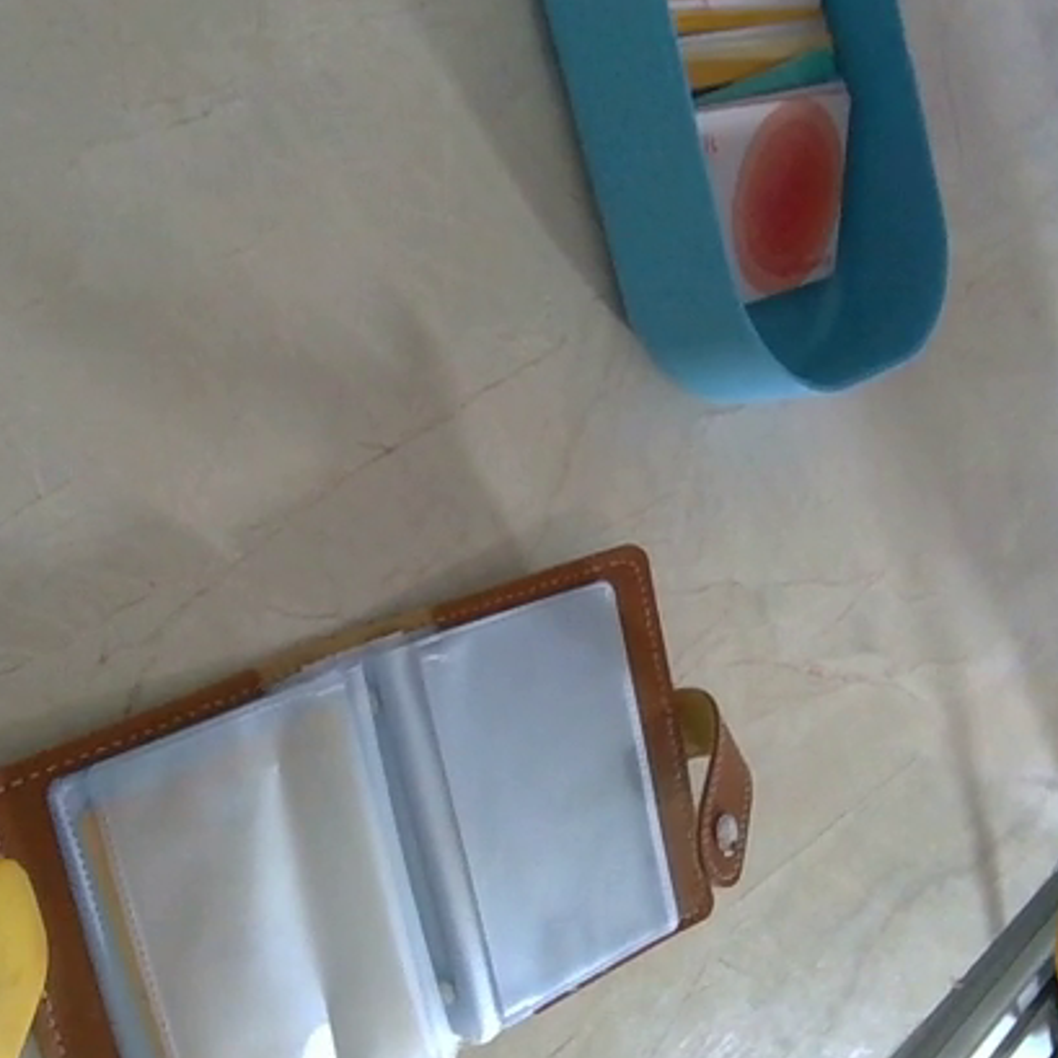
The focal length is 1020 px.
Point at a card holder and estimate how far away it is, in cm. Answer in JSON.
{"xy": [314, 875], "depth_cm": 20.8}
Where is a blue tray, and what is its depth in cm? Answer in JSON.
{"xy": [826, 334], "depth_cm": 31.1}
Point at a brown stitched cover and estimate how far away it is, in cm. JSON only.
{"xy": [11, 823], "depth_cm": 18.0}
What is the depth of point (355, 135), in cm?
23.0
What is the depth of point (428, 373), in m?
0.241
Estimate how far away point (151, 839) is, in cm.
19.3
